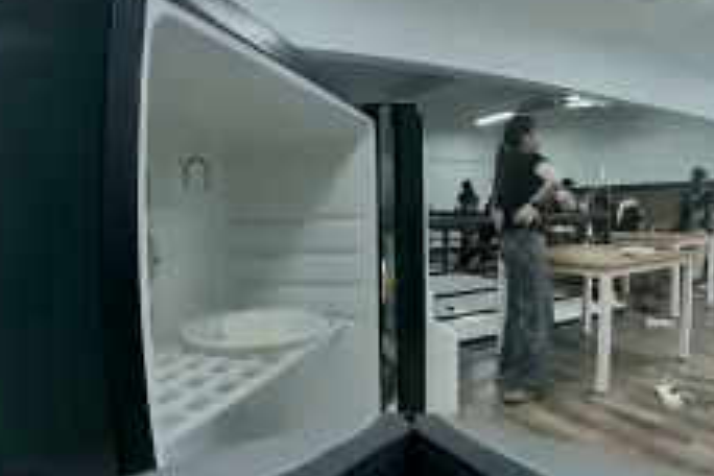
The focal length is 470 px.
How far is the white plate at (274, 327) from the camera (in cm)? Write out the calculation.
Real span: about 14.4 cm
Opposite edges: (183, 331), (324, 331)
Span in pixels = 324 - 183 = 141 px
Depth = focal length * real span / span in pixels = 470 * 14.4 / 141 = 48.0 cm
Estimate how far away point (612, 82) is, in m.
4.33
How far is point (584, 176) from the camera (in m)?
5.48
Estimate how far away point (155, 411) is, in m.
0.20
